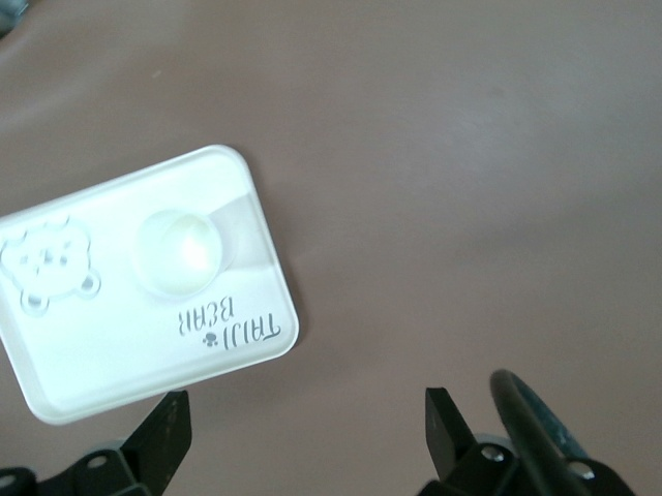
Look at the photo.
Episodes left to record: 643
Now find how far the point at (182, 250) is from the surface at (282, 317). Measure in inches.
4.8 in
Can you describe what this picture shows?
A white tray with a bear drawing and a round, pale object on it lies on a brown surface, with black gripper fingers at the bottom edge.
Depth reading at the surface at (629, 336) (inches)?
15.5 in
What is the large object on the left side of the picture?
A white rectangular tray
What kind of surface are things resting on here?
They are on a smooth, slightly shiny brown surface.
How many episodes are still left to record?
643 episodes
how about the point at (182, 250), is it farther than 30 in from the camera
no
